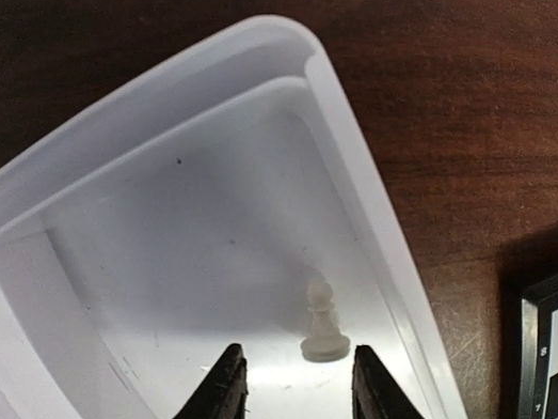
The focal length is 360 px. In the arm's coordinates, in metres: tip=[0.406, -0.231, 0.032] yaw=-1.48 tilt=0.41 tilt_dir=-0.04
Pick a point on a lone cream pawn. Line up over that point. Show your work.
Lone cream pawn: at (323, 327)
Going straight down, the gripper lands at: (298, 342)
Error right in the picture ≈ 0.008 m
Error up in the picture ≈ 0.003 m
Picture right, in the arm's axes = (cos(yaw), sin(yaw)) = (cos(-1.48), sin(-1.48)) = (0.091, -0.996)
Picture up, in the arm's axes = (-sin(yaw), cos(yaw)) = (0.996, 0.091)
Move = error right × picture right + error up × picture up = 0.008 × (0.091, -0.996) + 0.003 × (0.996, 0.091) = (0.004, -0.008) m
New position = tip + move = (0.406, -0.231) + (0.004, -0.008) = (0.410, -0.239) m
Distance to move = √(0.004² + (-0.008)²) = 0.009 m
Lined up before moving (within 0.02 m)? 0.009 < 0.02, so yes
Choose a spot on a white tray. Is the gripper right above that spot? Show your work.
White tray: at (364, 159)
Going straight down, the gripper lands at: (298, 342)
Error right in the picture ≈ 0.011 m
Error up in the picture ≈ 0.056 m
Picture right, in the arm's axes = (cos(yaw), sin(yaw)) = (cos(-1.48), sin(-1.48)) = (0.091, -0.996)
Picture up, in the arm's axes = (-sin(yaw), cos(yaw)) = (0.996, 0.091)
Move = error right × picture right + error up × picture up = 0.011 × (0.091, -0.996) + 0.056 × (0.996, 0.091) = (0.057, -0.006) m
New position = tip + move = (0.406, -0.231) + (0.057, -0.006) = (0.463, -0.237) m
Distance to move = √(0.057² + (-0.006)²) = 0.057 m
Lined up (within 0.02 m)? 0.057 ≥ 0.02, so no
